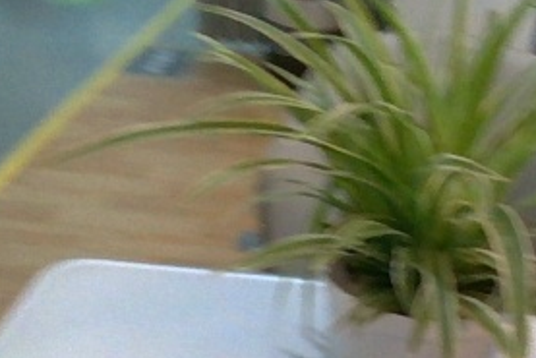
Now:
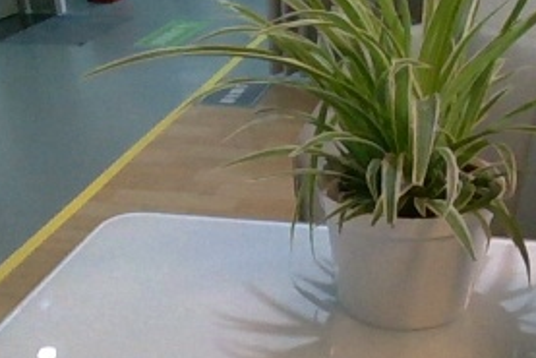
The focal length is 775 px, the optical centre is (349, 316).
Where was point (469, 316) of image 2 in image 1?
out of view
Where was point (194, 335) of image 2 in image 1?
out of view
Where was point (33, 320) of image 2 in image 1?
out of view
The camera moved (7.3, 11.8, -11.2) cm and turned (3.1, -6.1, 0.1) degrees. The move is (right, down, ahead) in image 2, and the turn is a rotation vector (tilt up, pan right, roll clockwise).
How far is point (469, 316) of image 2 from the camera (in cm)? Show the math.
Match in image 1: out of view, so can't triangulate
Depth by eye ~ 79.5 cm
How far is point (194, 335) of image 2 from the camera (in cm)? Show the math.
Match in image 1: out of view, so can't triangulate
Depth by eye ~ 76.3 cm
